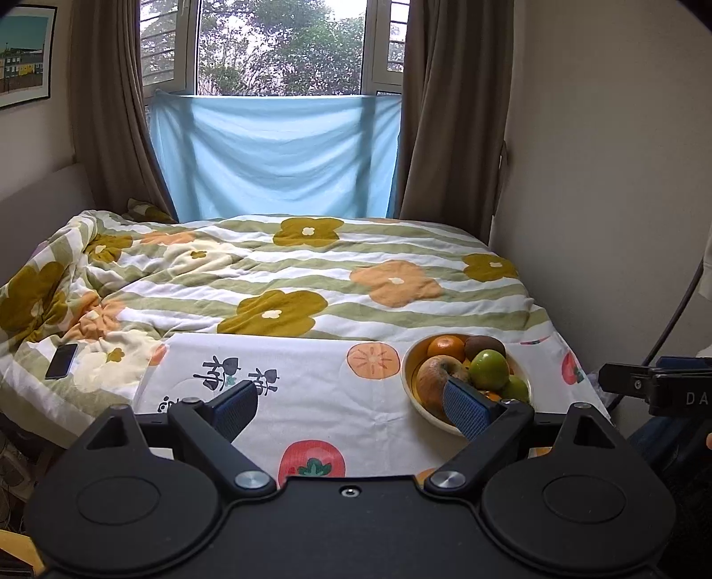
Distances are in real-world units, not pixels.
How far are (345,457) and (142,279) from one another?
3.317 ft

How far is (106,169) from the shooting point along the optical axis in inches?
51.17

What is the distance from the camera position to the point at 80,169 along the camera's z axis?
3.843ft

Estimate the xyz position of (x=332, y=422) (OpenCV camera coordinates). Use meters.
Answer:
(-0.023, 0.146, 0.412)

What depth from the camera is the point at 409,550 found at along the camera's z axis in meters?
0.04

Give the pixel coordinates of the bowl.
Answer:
(412, 378)

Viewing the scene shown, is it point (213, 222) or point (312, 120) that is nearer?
point (213, 222)

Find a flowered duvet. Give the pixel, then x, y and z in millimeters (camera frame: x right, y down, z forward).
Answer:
(311, 276), at (-126, -105, 1059)

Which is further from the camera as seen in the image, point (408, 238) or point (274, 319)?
point (408, 238)

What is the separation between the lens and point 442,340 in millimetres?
487

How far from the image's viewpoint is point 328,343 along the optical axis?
540 mm

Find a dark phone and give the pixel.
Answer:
[62, 360]

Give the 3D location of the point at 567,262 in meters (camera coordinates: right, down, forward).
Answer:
(0.801, -0.170, 1.029)

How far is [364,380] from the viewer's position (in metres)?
0.47

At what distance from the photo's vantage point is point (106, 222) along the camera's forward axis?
1.20 meters

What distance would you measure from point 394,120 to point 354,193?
0.45 m

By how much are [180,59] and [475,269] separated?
5.720 feet

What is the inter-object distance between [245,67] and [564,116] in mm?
1467

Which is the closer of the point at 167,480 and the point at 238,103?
the point at 167,480

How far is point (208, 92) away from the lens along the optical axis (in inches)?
52.00
